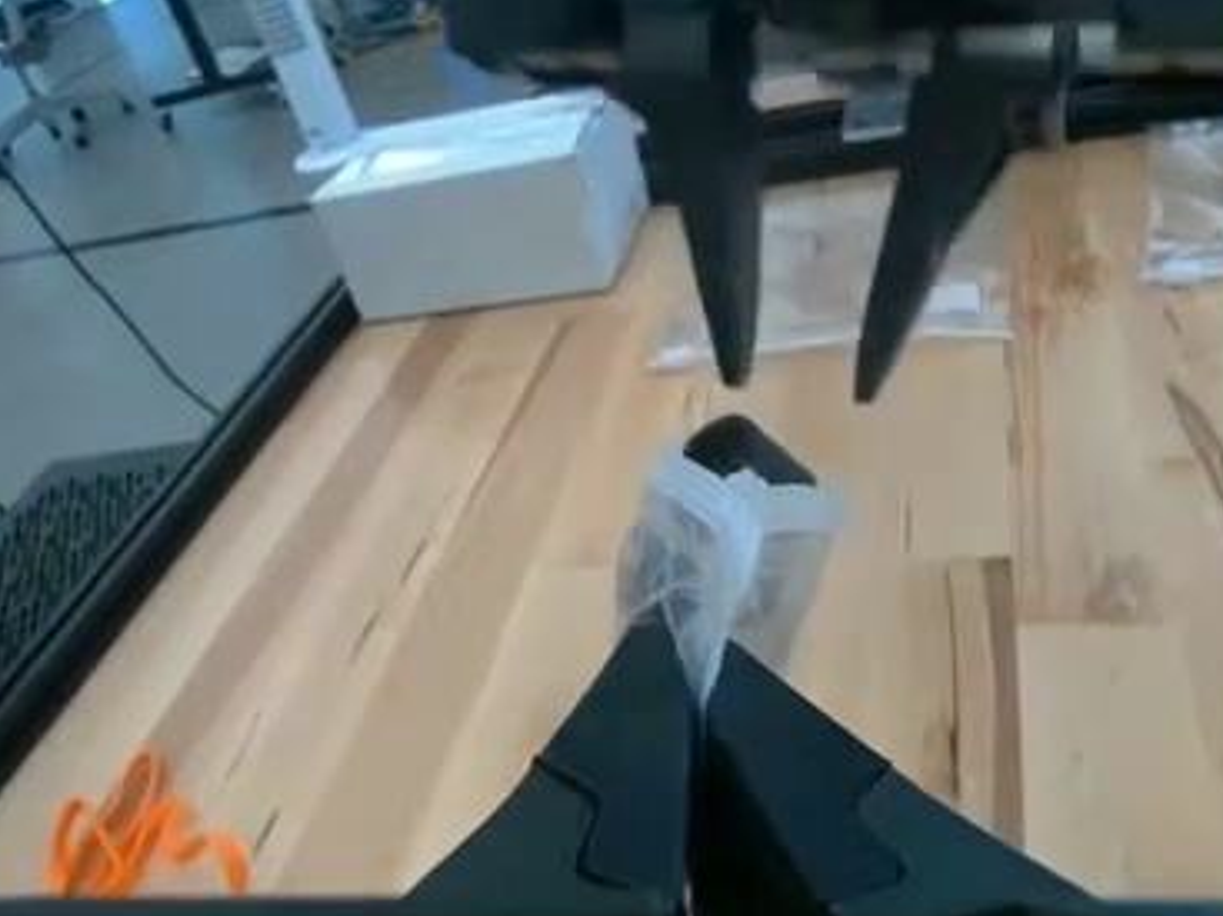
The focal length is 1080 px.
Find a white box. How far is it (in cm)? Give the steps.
Pixel: (484, 208)
Opposite edges: (325, 229), (642, 184)
Size in the image = √((642 - 325)² + (229 - 184)²) = 320 px
Real size ≈ 18.0 cm
Depth = focal length × real size / size in the image = 1080 × 18.0 / 320 = 60.8 cm
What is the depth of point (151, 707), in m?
0.421
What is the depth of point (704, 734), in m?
0.085
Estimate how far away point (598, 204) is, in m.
0.570
